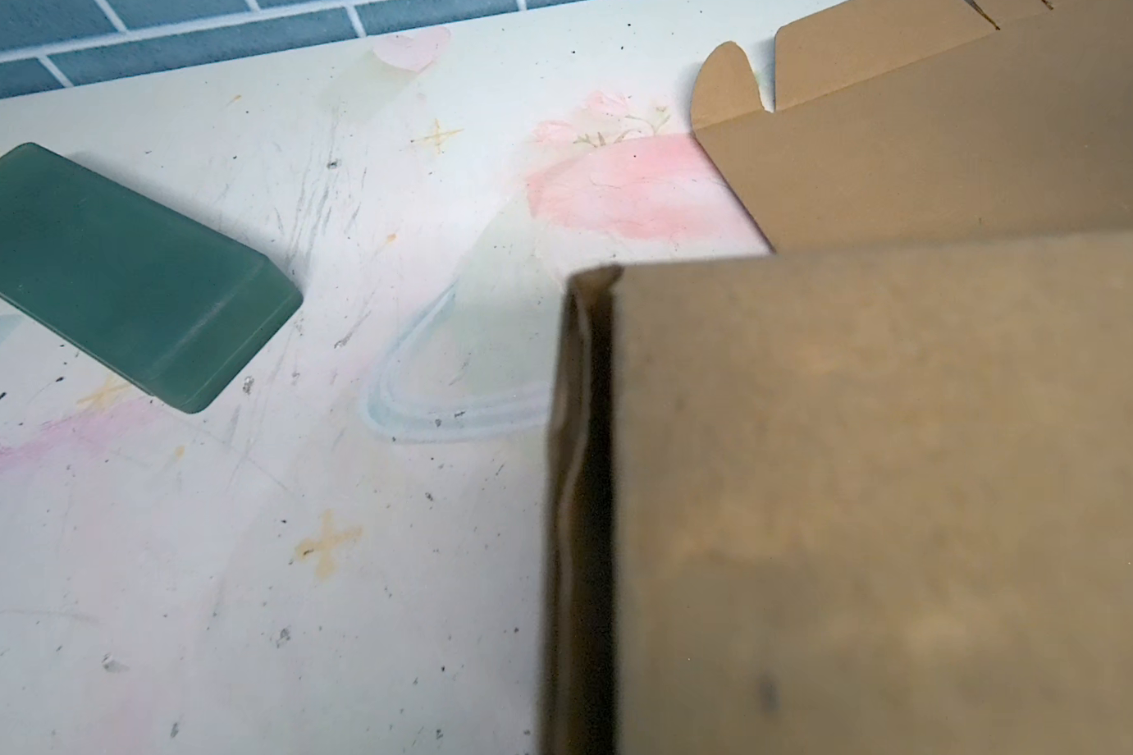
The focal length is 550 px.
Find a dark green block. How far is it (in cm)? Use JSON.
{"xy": [171, 301], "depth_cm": 23.9}
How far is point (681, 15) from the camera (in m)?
0.382
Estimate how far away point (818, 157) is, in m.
0.298
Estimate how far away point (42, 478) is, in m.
0.230
